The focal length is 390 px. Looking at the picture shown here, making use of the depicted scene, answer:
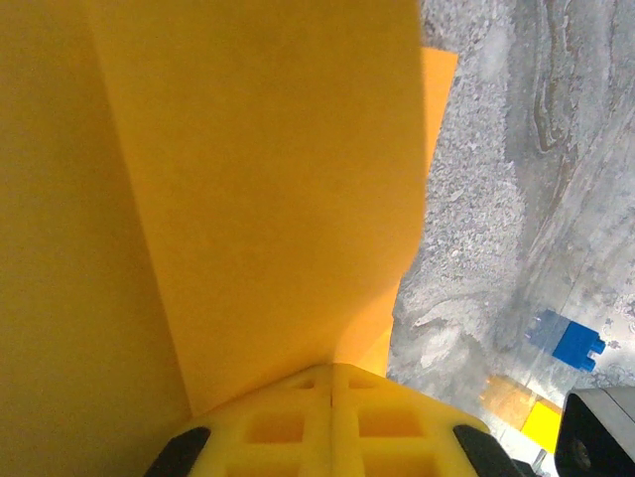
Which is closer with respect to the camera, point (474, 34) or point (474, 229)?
point (474, 34)

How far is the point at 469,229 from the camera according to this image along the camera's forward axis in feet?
0.384

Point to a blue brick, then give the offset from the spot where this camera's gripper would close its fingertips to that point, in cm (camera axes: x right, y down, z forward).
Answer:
[574,343], offset (19.1, 4.4, 20.0)

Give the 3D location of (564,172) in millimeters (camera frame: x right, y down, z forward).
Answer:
(99, -27, 158)

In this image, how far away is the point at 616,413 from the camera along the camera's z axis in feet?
0.408

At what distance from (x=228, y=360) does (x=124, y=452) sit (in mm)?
21

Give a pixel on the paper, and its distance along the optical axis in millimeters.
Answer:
[268,200], 61 millimeters

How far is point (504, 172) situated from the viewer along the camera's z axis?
119 millimetres

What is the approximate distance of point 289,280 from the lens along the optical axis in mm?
71

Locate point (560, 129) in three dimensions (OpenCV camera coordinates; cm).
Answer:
(8.5, -3.9, 13.8)

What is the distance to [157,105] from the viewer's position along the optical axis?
4.6 cm

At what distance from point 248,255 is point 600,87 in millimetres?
162

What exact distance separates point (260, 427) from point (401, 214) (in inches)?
2.02

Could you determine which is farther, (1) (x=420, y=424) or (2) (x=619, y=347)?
(2) (x=619, y=347)

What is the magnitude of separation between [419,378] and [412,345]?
0.021 m

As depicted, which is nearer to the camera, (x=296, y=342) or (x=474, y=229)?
(x=296, y=342)

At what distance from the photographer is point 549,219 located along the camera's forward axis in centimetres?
16.7

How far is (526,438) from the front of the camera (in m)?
0.382

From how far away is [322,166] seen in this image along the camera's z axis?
0.066 m
